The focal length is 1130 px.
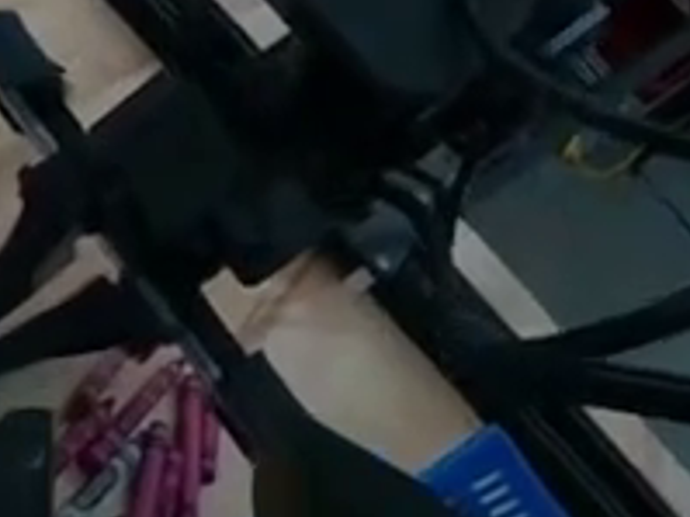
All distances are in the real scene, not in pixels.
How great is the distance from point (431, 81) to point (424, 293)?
13.78 inches

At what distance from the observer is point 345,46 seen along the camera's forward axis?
0.32m

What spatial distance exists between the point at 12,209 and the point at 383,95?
0.691 feet

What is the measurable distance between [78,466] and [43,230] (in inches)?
3.80

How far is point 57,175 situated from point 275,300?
0.769 feet

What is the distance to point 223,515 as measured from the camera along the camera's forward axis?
0.46 metres

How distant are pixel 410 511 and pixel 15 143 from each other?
1.455 feet

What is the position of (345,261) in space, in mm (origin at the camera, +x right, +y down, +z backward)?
(-3, 2, -655)

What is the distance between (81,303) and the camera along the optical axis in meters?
0.37

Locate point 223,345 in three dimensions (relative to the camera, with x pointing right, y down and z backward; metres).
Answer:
(-0.040, 0.028, -0.369)

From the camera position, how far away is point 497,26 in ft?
1.07

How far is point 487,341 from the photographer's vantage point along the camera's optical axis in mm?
662

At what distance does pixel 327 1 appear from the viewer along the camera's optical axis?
313 millimetres

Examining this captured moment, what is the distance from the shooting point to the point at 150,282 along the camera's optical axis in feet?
1.19

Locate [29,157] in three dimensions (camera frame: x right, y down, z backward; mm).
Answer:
(-142, -46, -494)

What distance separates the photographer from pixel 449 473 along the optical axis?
51.7 cm

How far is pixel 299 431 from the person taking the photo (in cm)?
10.1
